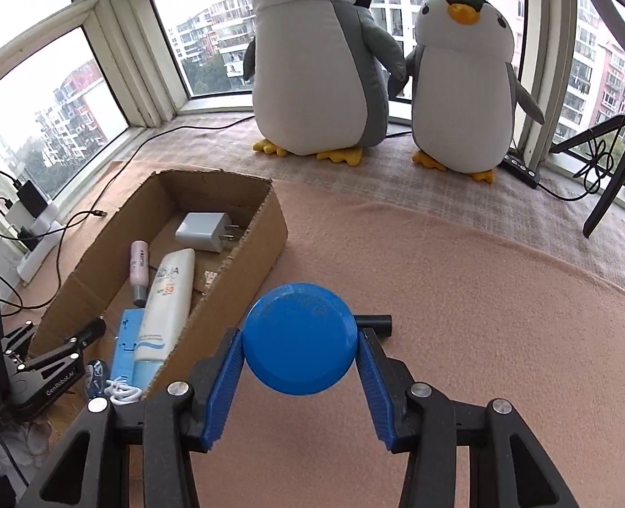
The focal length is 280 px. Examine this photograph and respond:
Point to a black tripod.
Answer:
[618, 175]

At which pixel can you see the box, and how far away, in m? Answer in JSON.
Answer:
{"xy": [252, 246], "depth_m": 0.199}

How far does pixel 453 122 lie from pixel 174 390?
31.7 centimetres

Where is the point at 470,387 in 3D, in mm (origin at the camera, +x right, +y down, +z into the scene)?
(115, 95, 164)

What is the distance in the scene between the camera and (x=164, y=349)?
0.18 metres

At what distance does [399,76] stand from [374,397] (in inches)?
11.58

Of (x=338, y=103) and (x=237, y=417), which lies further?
(x=338, y=103)

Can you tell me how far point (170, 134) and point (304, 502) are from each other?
0.61m

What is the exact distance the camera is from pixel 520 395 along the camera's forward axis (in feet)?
0.49

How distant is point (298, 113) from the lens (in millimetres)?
298

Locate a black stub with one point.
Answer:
(378,323)

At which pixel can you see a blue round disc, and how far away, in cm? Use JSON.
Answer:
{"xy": [300, 338], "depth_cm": 10.8}

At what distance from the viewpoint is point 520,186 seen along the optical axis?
10.84 inches

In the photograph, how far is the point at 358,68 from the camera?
255 mm

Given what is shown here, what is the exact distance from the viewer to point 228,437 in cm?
16.6

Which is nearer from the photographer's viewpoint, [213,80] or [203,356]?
[203,356]

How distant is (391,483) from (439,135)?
0.32m

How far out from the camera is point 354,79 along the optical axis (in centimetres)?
26.1

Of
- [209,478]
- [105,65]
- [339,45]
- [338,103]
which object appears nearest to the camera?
[209,478]

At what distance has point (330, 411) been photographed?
0.565ft

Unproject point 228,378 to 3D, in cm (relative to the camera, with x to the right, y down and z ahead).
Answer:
(-2.9, 4.3, 8.7)
